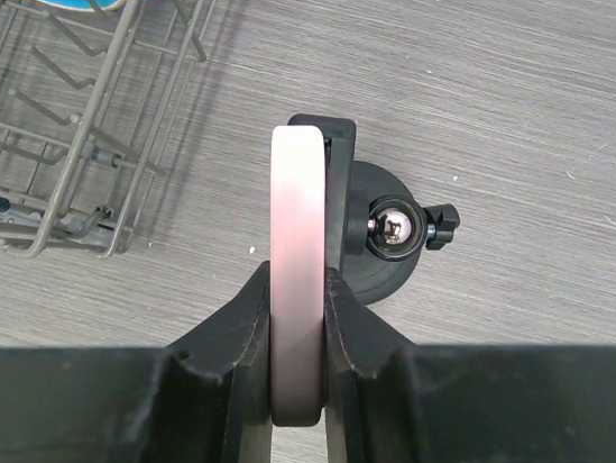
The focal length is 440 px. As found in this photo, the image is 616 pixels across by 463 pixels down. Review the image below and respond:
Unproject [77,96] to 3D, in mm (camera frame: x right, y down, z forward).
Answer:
(-187, -110, 352)

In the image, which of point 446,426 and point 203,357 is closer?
point 446,426

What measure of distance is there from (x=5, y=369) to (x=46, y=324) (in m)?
0.359

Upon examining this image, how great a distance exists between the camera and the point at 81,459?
0.029 metres

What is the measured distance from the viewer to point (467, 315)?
345mm

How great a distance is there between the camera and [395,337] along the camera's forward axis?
0.086m

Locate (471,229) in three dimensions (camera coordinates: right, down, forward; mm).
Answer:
(131, -1, 351)

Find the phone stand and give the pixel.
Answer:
(393, 271)

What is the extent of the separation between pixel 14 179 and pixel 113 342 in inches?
6.01

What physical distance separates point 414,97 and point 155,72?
21.2cm

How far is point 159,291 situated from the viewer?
34.2 centimetres

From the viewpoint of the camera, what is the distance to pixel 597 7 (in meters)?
0.367

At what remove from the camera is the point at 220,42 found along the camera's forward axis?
35.8cm

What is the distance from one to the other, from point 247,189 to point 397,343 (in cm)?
27.9

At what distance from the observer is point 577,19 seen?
366mm

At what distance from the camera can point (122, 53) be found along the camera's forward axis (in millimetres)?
349

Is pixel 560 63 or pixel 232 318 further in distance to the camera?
pixel 560 63

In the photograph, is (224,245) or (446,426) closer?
(446,426)
